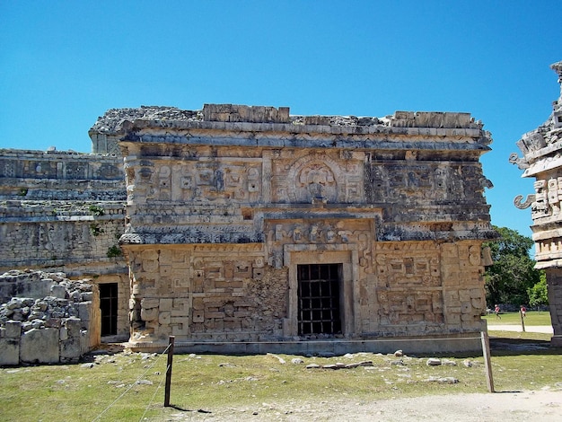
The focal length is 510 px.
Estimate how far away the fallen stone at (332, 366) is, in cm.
961.7
